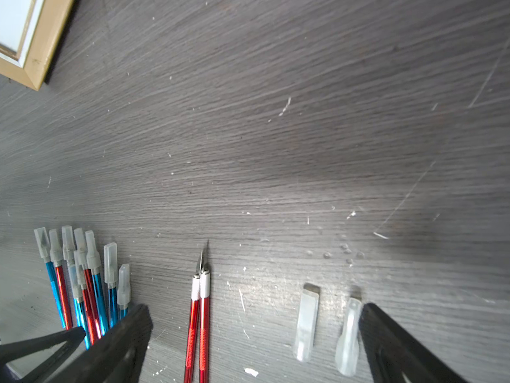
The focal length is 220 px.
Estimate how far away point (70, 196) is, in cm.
28.5
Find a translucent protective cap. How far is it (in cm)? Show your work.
Location: (111, 247)
Endpoints: (110, 243), (111, 287)
Size in the image = sqrt((111 - 110)**2 + (287 - 243)**2) = 44 px
Physical size ~ 4.8 cm
Depth = focal length * physical size / size in the image = 220 * 4.8 / 44 = 24.0 cm
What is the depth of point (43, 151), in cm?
30.2
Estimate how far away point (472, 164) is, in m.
0.100
